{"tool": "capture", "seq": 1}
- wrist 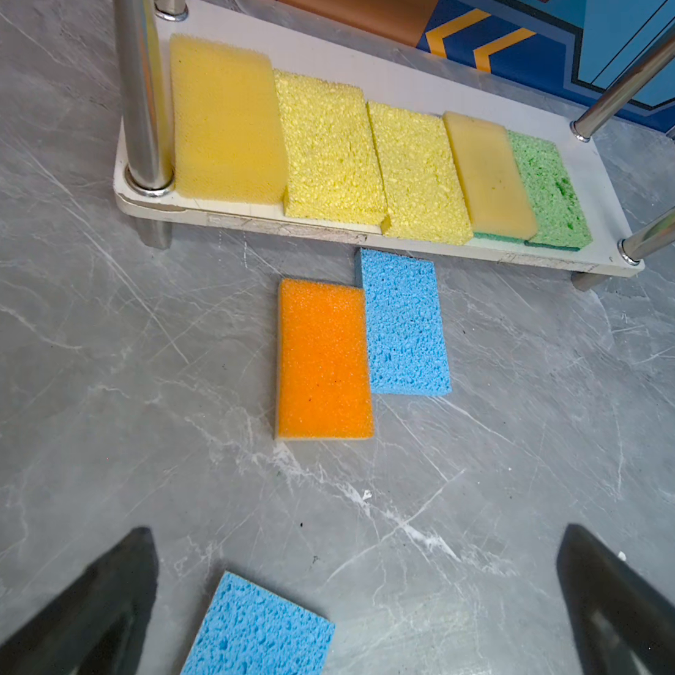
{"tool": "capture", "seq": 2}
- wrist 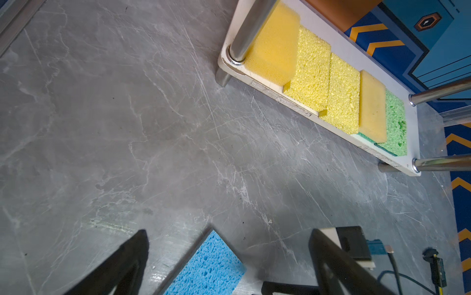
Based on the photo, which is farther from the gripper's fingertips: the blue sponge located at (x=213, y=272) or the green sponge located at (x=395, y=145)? green sponge
